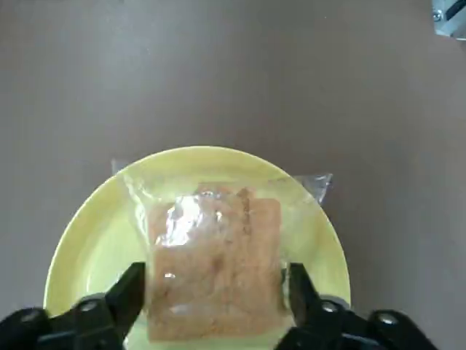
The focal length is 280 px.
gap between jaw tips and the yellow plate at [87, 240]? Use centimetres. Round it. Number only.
9

